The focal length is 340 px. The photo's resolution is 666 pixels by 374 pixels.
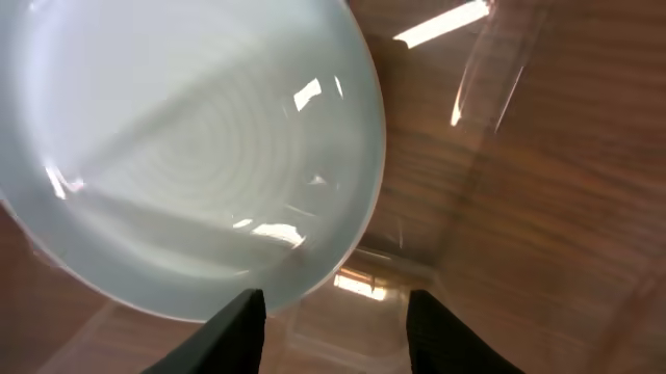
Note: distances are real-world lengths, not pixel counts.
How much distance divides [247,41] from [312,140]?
49 mm

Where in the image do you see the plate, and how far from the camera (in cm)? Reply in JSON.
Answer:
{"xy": [187, 156], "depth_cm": 16.0}

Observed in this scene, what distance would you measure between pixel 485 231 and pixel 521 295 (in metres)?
0.043

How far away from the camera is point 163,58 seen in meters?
0.147

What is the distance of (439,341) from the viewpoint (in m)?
0.067

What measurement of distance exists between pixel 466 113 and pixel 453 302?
102 millimetres

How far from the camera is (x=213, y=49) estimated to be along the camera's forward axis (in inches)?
5.61

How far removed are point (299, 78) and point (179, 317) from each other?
0.420 ft

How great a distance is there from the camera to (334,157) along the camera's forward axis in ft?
0.493

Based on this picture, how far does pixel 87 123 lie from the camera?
16.4 centimetres

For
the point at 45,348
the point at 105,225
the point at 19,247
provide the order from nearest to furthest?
the point at 105,225 → the point at 19,247 → the point at 45,348

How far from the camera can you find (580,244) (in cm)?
16.3

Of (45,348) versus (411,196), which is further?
(45,348)

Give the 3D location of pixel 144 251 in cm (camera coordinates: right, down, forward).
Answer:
(-9.8, 3.5, 17.6)

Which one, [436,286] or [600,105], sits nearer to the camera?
[600,105]

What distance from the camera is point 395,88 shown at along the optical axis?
15.4 centimetres

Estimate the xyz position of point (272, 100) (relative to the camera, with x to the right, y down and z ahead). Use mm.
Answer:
(-25, -37, 146)

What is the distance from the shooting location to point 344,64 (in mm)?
136
